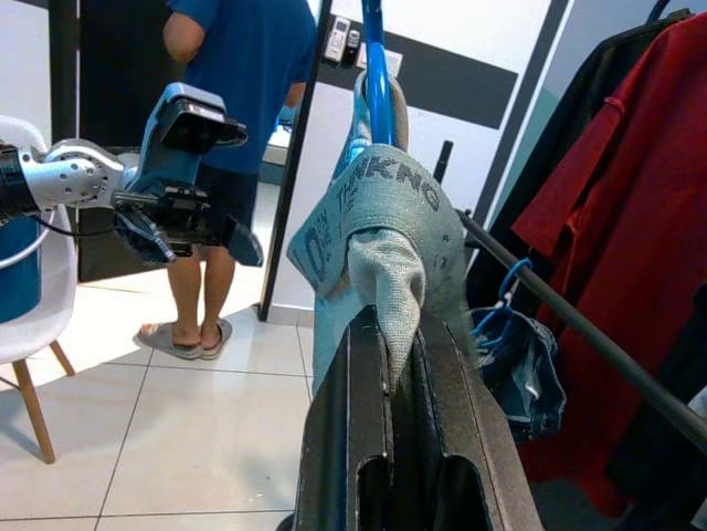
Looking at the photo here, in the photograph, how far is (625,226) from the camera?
60.5 cm

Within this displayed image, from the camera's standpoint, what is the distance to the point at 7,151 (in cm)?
36.2

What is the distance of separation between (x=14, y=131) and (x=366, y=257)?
1.087 metres

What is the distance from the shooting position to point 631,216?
0.600 metres

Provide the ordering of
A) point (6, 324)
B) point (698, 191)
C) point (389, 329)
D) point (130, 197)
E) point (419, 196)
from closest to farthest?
point (389, 329)
point (419, 196)
point (130, 197)
point (698, 191)
point (6, 324)

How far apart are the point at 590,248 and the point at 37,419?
4.216 ft

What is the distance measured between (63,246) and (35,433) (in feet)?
1.752

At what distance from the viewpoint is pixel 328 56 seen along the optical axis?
4.661 feet

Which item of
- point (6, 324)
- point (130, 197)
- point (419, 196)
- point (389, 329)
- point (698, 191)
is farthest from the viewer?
point (6, 324)

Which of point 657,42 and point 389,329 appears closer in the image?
point 389,329

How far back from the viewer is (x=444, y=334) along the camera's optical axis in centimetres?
8.3

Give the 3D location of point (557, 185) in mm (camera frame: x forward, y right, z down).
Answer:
(663, 304, -111)

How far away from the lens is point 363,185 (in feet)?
0.390

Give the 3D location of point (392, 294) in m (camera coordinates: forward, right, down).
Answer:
(0.088, 0.008, 0.007)

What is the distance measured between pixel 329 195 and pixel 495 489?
9.8 centimetres

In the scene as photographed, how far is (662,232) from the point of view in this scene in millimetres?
582

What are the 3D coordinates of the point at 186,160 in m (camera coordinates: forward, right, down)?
(0.366, -0.138, -0.081)

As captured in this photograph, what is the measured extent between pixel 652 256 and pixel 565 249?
0.360 feet

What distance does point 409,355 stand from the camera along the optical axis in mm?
80

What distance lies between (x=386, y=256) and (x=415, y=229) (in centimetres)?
1.7

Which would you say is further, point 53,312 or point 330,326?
point 53,312

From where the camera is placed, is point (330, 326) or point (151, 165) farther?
point (151, 165)

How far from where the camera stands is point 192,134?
13.76 inches
